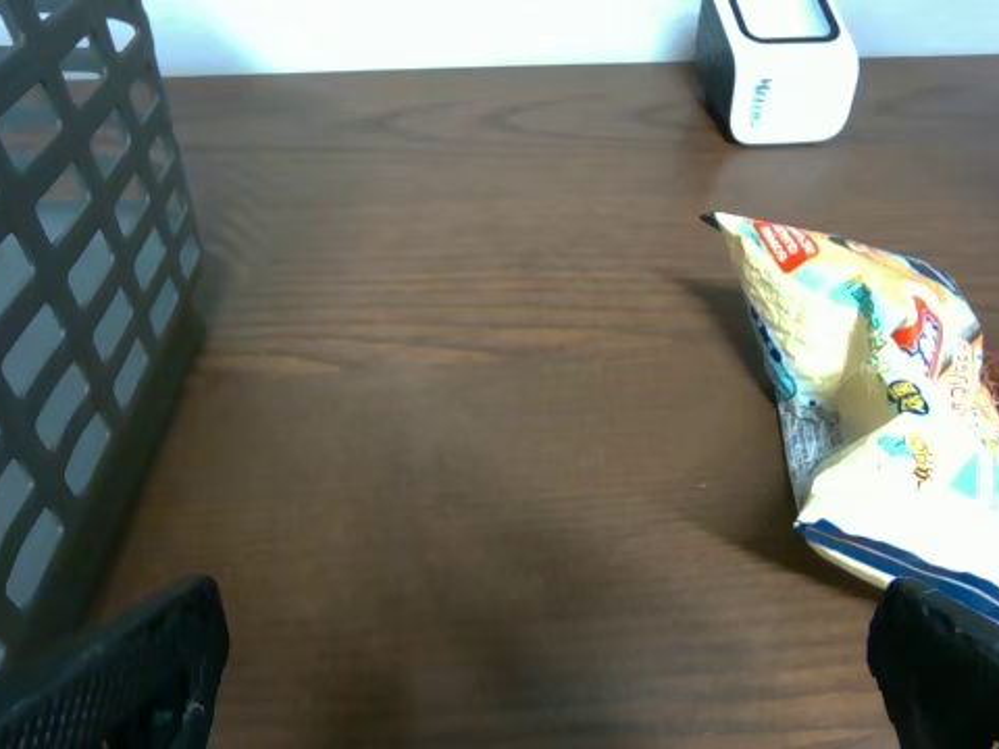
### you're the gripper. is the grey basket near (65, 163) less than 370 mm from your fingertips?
Yes

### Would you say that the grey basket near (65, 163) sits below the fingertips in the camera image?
No

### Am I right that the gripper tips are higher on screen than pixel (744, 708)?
Yes

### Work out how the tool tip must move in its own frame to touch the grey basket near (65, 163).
Left 134 mm, up 43 mm, forward 124 mm

